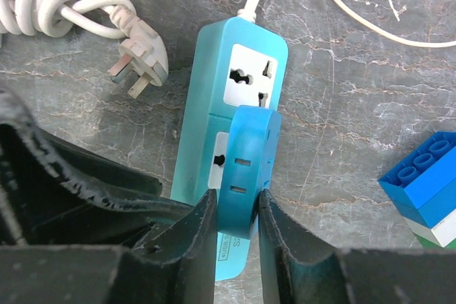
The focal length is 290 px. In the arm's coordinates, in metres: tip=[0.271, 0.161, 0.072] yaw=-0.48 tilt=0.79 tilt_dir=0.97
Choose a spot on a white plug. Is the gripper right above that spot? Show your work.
White plug: at (142, 48)
Spot straight below the gripper: (238, 195)
Error right in the image: about -0.053 m
Error up in the image: about 0.080 m
Image right, in the arm's axes = (cos(yaw), sin(yaw)) = (cos(-0.48), sin(-0.48)) = (0.887, -0.462)
Image up, in the arm's axes = (-sin(yaw), cos(yaw)) = (0.462, 0.887)
Move = error right * image right + error up * image up = -0.053 * (0.887, -0.462) + 0.080 * (0.462, 0.887) = (-0.010, 0.095) m
Goal = tip + move = (0.271, 0.161) + (-0.010, 0.095) = (0.261, 0.256) m
Length of the move = sqrt((-0.010)^2 + 0.095^2) = 0.096 m
Lined up (within 0.02 m)? 0.096 >= 0.02, so no
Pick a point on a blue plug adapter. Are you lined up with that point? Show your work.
Blue plug adapter: at (241, 53)
Spot straight below the gripper: (238, 195)
Error right in the image: about 0.004 m
Error up in the image: about 0.075 m
Image right, in the arm's axes = (cos(yaw), sin(yaw)) = (cos(-0.48), sin(-0.48)) = (0.887, -0.462)
Image up, in the arm's axes = (-sin(yaw), cos(yaw)) = (0.462, 0.887)
Move = error right * image right + error up * image up = 0.004 * (0.887, -0.462) + 0.075 * (0.462, 0.887) = (0.038, 0.065) m
Goal = tip + move = (0.271, 0.161) + (0.038, 0.065) = (0.309, 0.226) m
Length of the move = sqrt(0.038^2 + 0.065^2) = 0.075 m
Lined up (within 0.02 m)? 0.075 >= 0.02, so no
